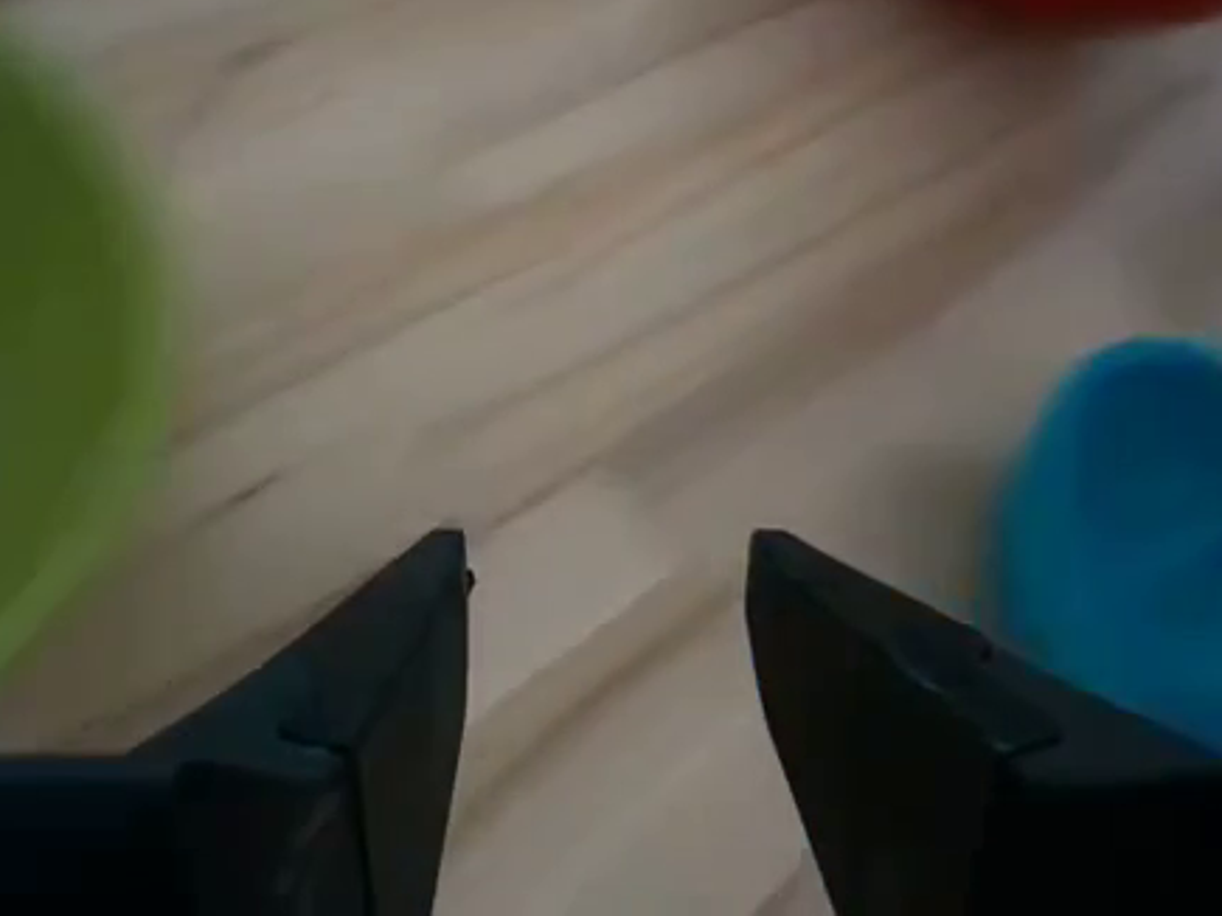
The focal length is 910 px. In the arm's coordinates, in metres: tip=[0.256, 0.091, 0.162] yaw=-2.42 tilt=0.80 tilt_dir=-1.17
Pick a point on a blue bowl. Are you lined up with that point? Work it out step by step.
Blue bowl: pixel (1209, 583)
Where the gripper would land, going straight down: (396, 709)
Offset right in the image ≈ 0.283 m
Offset up in the image ≈ 0.045 m
Image right, in the arm's axes = (cos(yaw), sin(yaw)) = (cos(-2.42), sin(-2.42)) = (-0.751, -0.661)
Image up, in the arm's axes = (-sin(yaw), cos(yaw)) = (0.661, -0.751)
Move = offset right × image right + offset up × image up = 0.283 × (-0.751, -0.661) + 0.045 × (0.661, -0.751) = (-0.183, -0.221) m
Goal = tip + move = (0.256, 0.091) + (-0.183, -0.221) = (0.073, -0.130) m
Distance to move = √((-0.183)² + (-0.221)²) = 0.287 m
Lined up (within 0.02 m)? 0.287 ≥ 0.02, so no
